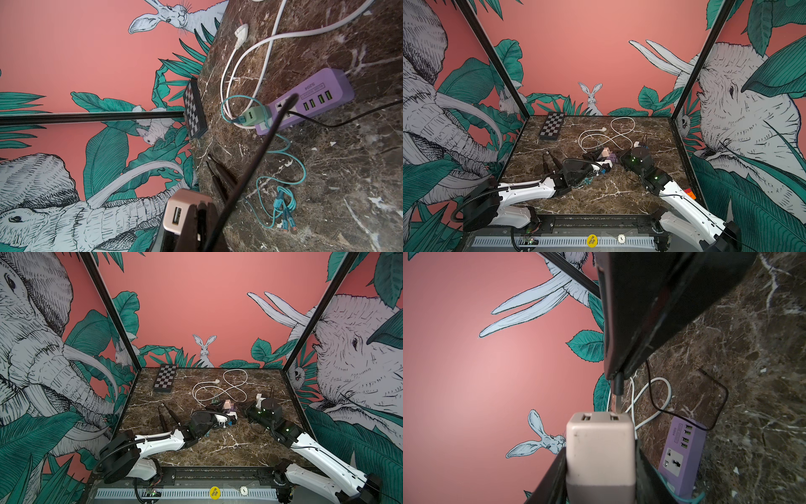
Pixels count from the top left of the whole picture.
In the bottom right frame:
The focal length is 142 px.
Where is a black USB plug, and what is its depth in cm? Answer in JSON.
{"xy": [618, 387], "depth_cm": 9.4}
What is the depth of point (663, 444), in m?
0.315
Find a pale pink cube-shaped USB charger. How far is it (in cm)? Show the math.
Pixel: (599, 437)
Edge pixels: (566, 458), (634, 458)
Size in the image = 634 - 566 = 68 px
True size ≈ 3.8 cm
Distance = focal length · true size / size in the image = 142 · 3.8 / 68 = 7.9 cm
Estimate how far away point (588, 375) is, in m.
0.657
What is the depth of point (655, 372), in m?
0.442
